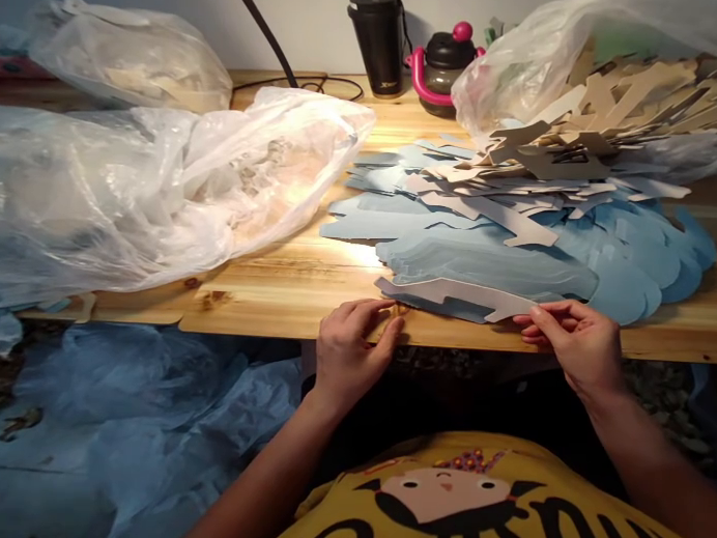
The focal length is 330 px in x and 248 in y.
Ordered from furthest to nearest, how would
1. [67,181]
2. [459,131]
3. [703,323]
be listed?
1. [459,131]
2. [67,181]
3. [703,323]

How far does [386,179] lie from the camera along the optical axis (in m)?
0.470

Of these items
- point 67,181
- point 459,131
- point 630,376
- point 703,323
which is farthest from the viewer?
point 630,376

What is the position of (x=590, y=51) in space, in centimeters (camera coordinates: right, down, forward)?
(32.8, -41.8, 39.3)

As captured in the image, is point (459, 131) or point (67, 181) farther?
point (459, 131)

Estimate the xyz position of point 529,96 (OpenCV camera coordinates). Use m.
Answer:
(0.258, -0.351, 0.442)

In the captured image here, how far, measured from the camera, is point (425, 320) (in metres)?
0.375

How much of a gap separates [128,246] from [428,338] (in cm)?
36.1

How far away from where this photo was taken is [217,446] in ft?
2.965

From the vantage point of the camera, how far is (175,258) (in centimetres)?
47.0

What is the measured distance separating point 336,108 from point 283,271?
31.0cm

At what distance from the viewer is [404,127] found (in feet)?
1.994

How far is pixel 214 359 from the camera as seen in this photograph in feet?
3.026

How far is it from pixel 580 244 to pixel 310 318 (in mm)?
339

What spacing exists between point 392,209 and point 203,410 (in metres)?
0.885

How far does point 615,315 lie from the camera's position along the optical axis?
31.7 cm

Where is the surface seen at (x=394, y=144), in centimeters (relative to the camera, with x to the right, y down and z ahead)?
(6.2, -29.1, 56.0)

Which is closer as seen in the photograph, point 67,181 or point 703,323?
point 703,323

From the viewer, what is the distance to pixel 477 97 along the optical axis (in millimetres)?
499

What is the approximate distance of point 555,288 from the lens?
34.0cm

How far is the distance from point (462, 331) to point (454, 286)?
0.236 ft

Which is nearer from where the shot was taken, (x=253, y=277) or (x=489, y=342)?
(x=489, y=342)

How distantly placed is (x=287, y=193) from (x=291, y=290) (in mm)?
193
